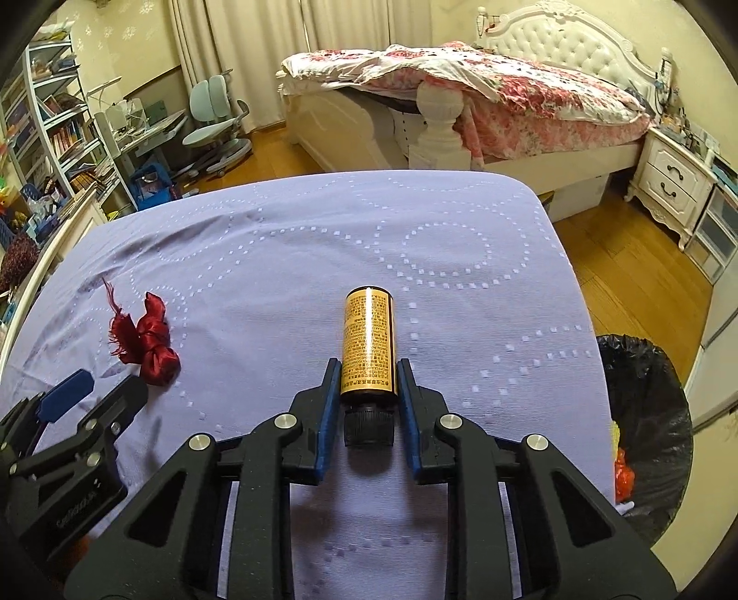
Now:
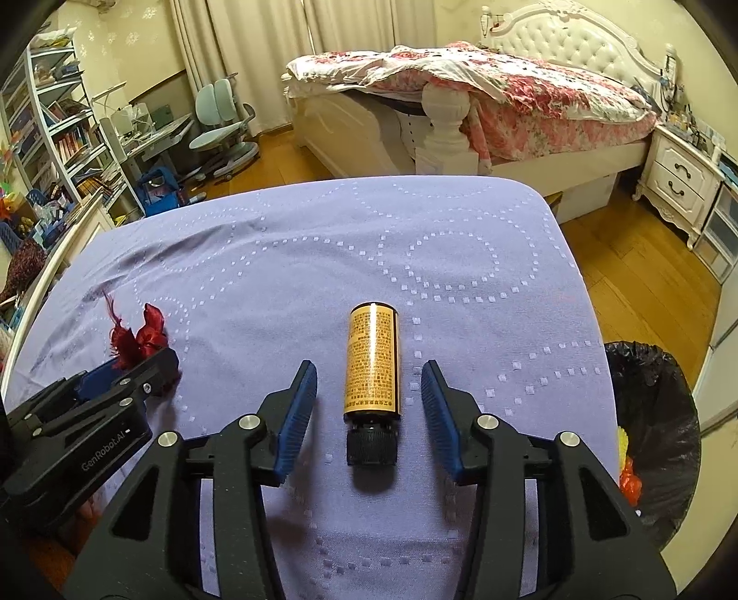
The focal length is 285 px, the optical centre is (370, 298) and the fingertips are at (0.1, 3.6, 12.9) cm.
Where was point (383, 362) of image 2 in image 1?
[380, 343]
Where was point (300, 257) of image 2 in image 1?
[298, 246]
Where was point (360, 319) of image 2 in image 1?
[357, 302]
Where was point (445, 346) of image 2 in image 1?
[440, 329]
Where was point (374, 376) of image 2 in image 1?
[371, 356]
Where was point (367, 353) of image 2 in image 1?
[364, 334]
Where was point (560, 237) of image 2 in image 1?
[550, 229]
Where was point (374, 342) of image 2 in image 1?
[370, 324]
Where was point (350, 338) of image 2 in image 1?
[347, 320]
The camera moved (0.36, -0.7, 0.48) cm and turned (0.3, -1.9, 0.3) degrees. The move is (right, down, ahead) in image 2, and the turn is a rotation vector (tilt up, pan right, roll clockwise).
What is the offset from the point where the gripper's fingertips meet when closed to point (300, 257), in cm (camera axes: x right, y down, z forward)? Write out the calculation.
Match in image 1: (298, 246)
Lens distortion: small
With the camera's turn undone = (298, 246) rotated by (-0.3, 1.9, -0.3) degrees = (308, 248)
Parallax in y = 248 − 257 = -9 px, too small to triangulate
Depth by eye ≈ 18.8 cm
Right of the camera = (x − centre x) × depth / focal length = (300 − 370) × 18.8 / 285 = -4.6 cm
Down from the camera = (y − centre y) × depth / focal length = (257 − 298) × 18.8 / 285 = -2.7 cm
From the fingertips = (right, down, depth) − fingertips = (-4.6, -2.7, 18.8) − (0.1, 3.6, 12.9) = (-4.7, -6.3, 5.9) cm
Between the fingers? no
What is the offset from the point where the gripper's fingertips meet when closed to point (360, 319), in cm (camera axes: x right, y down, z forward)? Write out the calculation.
Match in image 1: (357, 302)
Lens distortion: small
With the camera's turn undone = (357, 302) rotated by (-0.3, 1.9, -0.3) degrees = (366, 304)
Parallax in y = 304 − 319 = -15 px
Pixels from centre = 304 − 298 = 6 px
Depth = (focal length × move down − pixels from centre × move ahead) / parallax = (285 × (-0.7) − 6 × 0.48) / (-15) = (-199.5 − 2.88) / (-15) = -202.38 / (-15) = 13.5 cm
Right of the camera = (x − centre x) × depth / focal length = (360 − 370) × 13.5 / 285 = -0.5 cm
Down from the camera = (y − centre y) × depth / focal length = (319 − 298) × 13.5 / 285 = 1.0 cm
From the fingertips = (right, down, depth) − fingertips = (-0.5, 1.0, 13.5) − (0.1, 3.6, 12.9) = (-0.6, -2.6, 0.6) cm
Between the fingers? no
